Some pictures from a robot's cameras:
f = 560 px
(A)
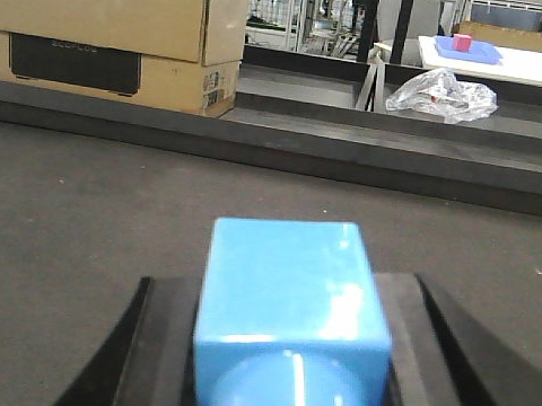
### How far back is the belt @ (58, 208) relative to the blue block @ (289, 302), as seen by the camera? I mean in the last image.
My estimate is 68.0 cm.

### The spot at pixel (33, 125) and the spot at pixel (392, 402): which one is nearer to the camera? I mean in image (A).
The spot at pixel (392, 402) sits closer.

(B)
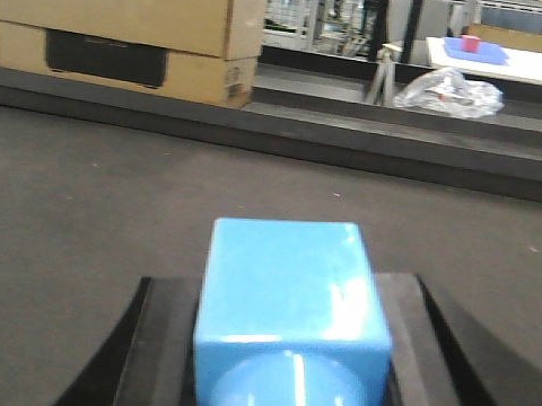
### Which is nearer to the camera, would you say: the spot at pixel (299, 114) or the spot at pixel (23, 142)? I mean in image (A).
I'd say the spot at pixel (23, 142).

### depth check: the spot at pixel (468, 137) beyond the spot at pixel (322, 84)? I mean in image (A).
no

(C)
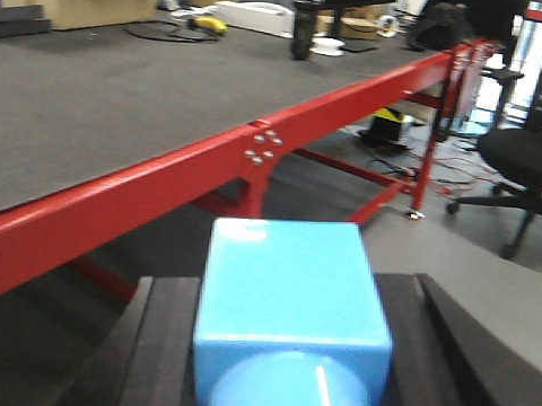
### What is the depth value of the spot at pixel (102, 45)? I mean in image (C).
Its depth is about 165.1 cm.

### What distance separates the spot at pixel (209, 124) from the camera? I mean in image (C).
The spot at pixel (209, 124) sits about 113.4 cm away.

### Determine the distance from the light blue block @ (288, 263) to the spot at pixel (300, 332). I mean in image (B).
Best guess: 1.8 cm.

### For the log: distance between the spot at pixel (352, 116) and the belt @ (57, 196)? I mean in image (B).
Somewhere around 63.6 cm.

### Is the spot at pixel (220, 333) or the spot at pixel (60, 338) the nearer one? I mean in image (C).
Going with the spot at pixel (220, 333).

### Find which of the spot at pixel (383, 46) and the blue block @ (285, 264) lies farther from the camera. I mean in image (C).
My answer is the spot at pixel (383, 46).

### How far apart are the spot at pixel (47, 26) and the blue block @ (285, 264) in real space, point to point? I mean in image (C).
Estimated: 183.0 cm.

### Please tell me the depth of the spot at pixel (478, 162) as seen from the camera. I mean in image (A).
Roughly 85.5 cm from the viewpoint.

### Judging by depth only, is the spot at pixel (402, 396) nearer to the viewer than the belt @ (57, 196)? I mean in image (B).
yes

